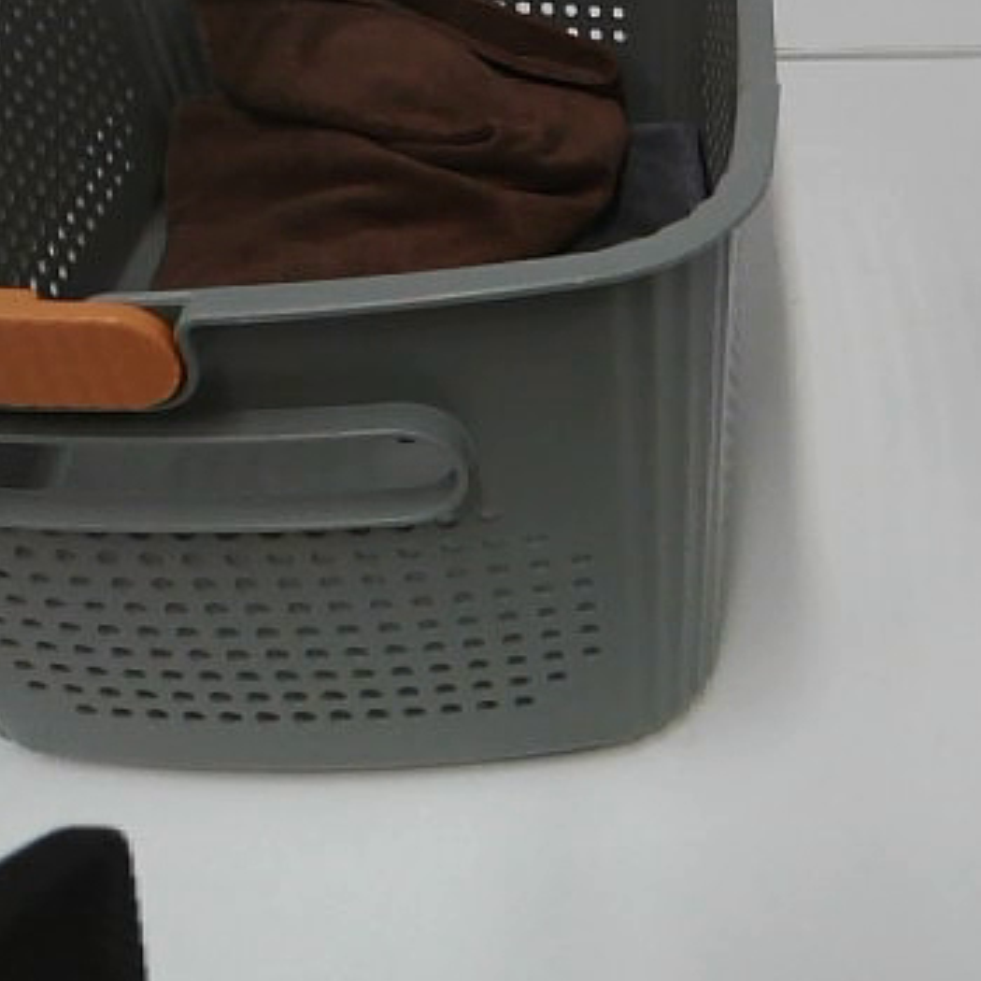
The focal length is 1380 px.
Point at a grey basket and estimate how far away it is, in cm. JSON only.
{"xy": [374, 595], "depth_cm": 32.0}
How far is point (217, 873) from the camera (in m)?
0.373
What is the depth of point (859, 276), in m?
0.528
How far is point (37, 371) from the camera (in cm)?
25.2
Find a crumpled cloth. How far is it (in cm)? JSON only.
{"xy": [385, 133], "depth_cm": 49.3}
